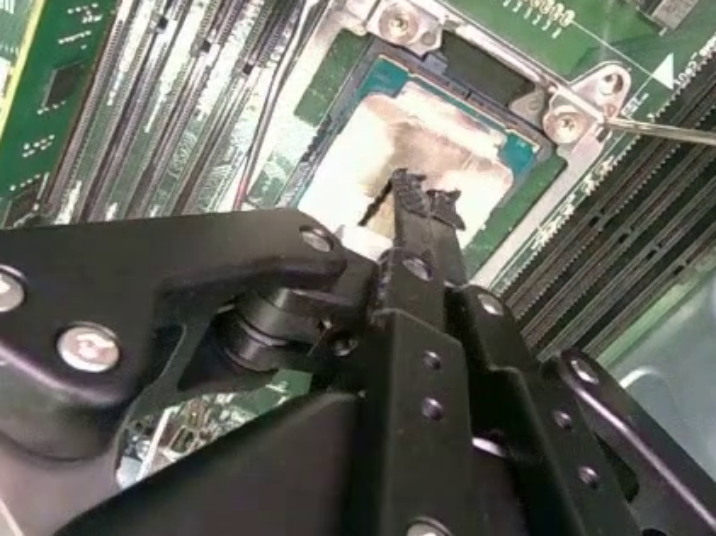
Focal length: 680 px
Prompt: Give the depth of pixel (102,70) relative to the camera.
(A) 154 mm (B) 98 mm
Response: A

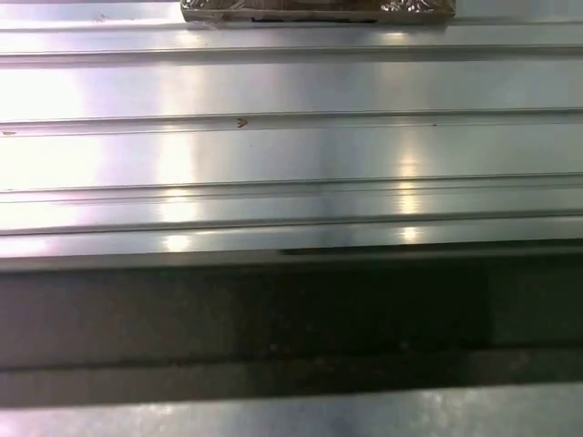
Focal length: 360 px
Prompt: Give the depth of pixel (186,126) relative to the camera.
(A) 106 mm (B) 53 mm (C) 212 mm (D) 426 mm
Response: C

